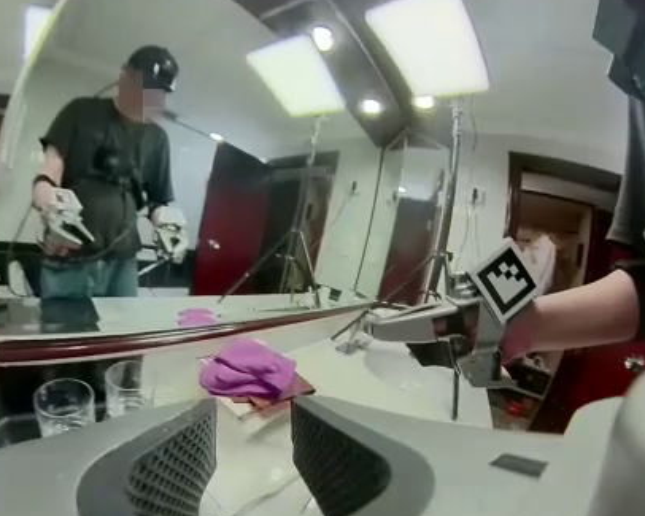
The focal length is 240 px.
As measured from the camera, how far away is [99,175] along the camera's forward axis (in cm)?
58.5

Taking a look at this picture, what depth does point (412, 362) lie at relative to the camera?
0.892 meters

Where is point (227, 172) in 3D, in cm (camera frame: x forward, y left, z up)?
(181.7, 74.6, 73.1)

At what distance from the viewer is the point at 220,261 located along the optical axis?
6.199 ft

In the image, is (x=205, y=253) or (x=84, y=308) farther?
(x=205, y=253)

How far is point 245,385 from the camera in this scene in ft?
1.178

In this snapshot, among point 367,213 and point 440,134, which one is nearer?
point 440,134

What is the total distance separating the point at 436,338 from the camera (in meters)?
0.264

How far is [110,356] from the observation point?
0.819 ft

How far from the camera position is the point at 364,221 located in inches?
68.73

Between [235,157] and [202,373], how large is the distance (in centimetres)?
192.4

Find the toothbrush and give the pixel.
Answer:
(250,504)

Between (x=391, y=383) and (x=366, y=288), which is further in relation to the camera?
(x=366, y=288)

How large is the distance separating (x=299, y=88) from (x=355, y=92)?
0.346 metres

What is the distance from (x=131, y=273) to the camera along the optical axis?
0.770 meters

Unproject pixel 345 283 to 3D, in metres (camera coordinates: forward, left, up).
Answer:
(1.758, -0.169, -0.182)

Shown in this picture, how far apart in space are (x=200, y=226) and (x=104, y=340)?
1.606m

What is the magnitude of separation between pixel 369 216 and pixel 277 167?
112.4 centimetres
